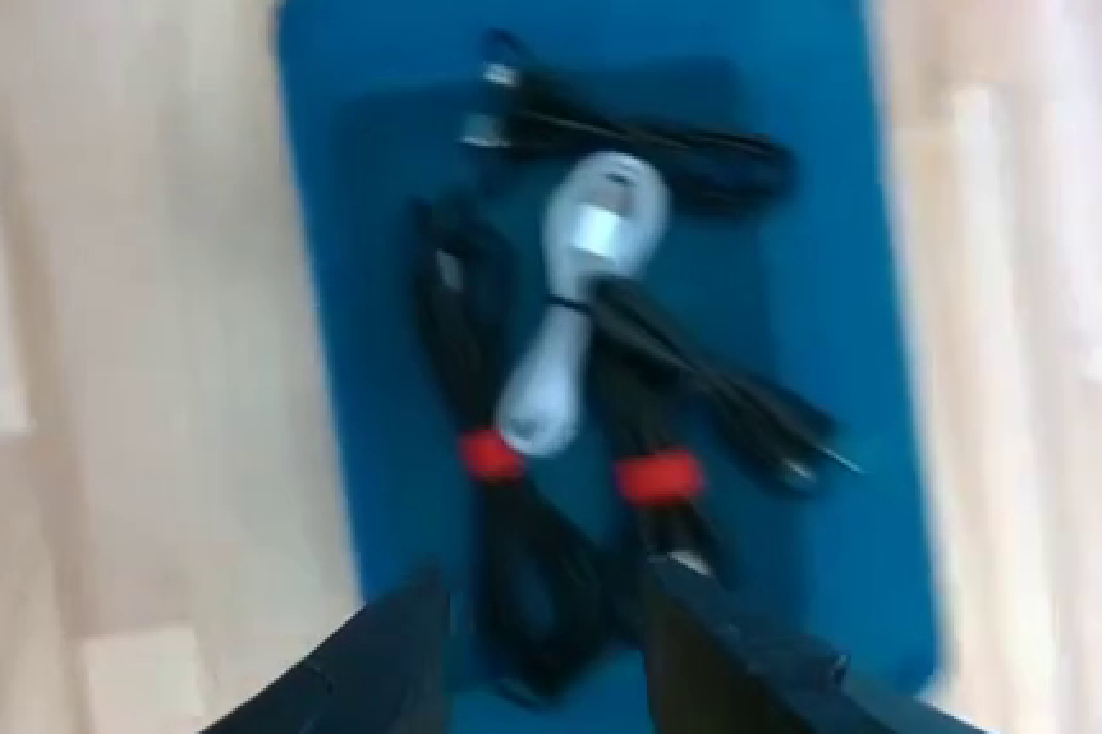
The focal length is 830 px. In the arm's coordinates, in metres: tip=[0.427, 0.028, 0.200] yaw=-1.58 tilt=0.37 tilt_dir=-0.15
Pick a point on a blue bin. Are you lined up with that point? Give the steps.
Blue bin: pixel (719, 52)
Going straight down, the gripper lands at: (478, 496)
Error right in the image ~ 0.088 m
Error up in the image ~ 0.167 m
Image right, in the arm's axes = (cos(yaw), sin(yaw)) = (cos(-1.58), sin(-1.58)) = (-0.009, -1.000)
Image up, in the arm's axes = (-sin(yaw), cos(yaw)) = (1.000, -0.009)
Move = error right * image right + error up * image up = 0.088 * (-0.009, -1.000) + 0.167 * (1.000, -0.009) = (0.166, -0.090) m
Target = tip + move = (0.427, 0.028) + (0.166, -0.090) = (0.593, -0.062) m
Length of the move = sqrt(0.166**2 + (-0.090)**2) = 0.189 m
Lined up (within 0.02 m)? 0.189 >= 0.02, so no
